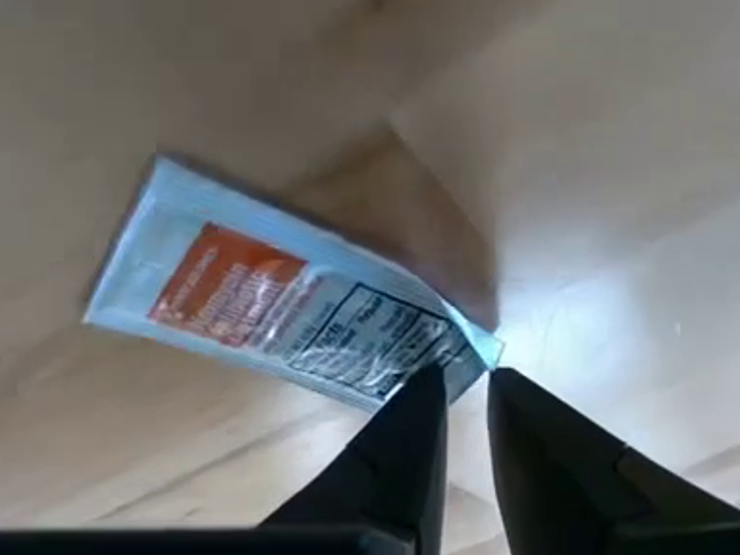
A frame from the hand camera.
what depth is point [116, 47] at
A. 7cm
B. 5cm
A.
What is the Euclidean distance between point [116, 47] and point [448, 288]?
A. 3cm
B. 6cm
C. 4cm
B.
What's the z-distance of point [602, 143] from the camera?
A. 4cm
B. 8cm
B.
distance from point [490, 257] to point [297, 355]?
A. 4cm
B. 5cm
C. 13cm
D. 8cm
A.
What distance is point [297, 355] from the camera at?
A. 10cm
B. 4cm
C. 2cm
D. 6cm
A.
Point [490, 257] is how far from the camera?
A. 10cm
B. 21cm
A.
How far off is point [448, 288] from whoever took this picture?
A. 10cm
B. 14cm
A.
Find the distance between point [665, 274] and the camera.
A. 20cm
B. 10cm
B.
